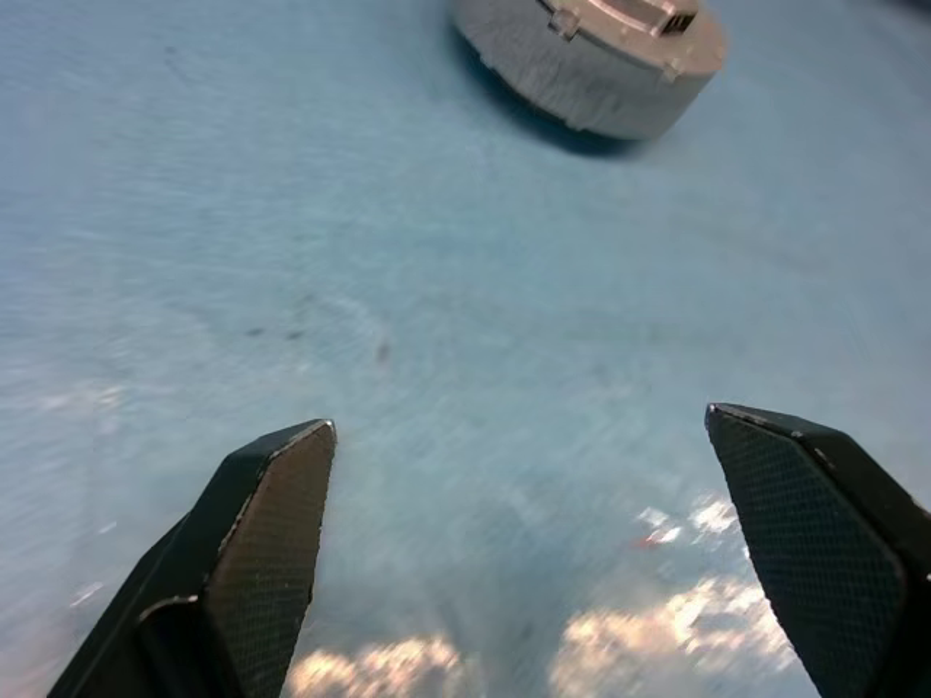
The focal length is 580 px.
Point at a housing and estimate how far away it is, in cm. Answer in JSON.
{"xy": [591, 57], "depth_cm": 18.4}
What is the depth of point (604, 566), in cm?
13.2
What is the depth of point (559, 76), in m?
0.190
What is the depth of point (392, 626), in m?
0.112
